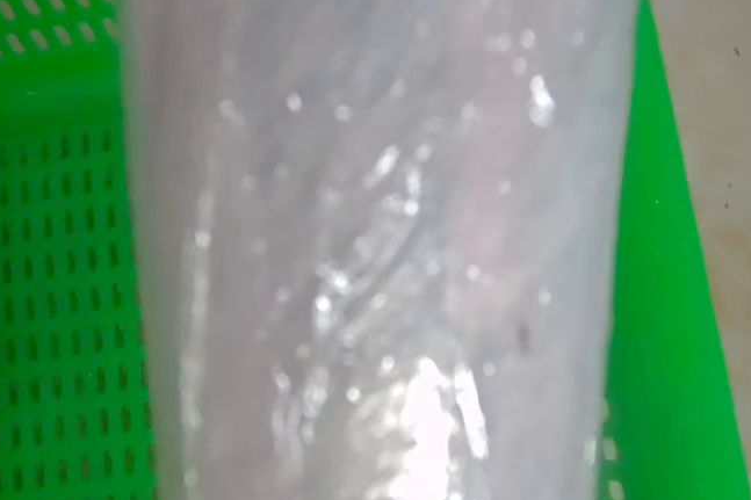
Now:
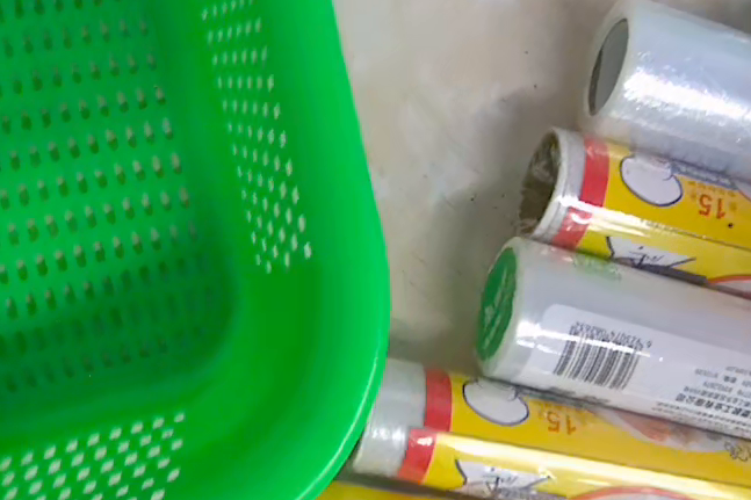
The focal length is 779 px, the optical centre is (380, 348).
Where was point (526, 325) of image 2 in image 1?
out of view
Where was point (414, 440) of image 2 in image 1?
out of view
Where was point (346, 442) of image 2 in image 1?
out of view
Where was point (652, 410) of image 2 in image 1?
out of view
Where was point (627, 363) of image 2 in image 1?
out of view
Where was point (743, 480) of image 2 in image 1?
out of view
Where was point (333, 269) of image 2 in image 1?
out of view
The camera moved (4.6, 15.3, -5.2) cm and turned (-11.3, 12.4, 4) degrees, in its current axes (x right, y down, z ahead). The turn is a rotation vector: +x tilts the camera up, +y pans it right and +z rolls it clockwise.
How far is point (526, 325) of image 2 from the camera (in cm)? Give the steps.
Same point in image 1: out of view, so can't triangulate
Depth by eye ≈ 26.0 cm
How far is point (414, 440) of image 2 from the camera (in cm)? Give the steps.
Same point in image 1: out of view, so can't triangulate
Depth by eye ≈ 26.1 cm
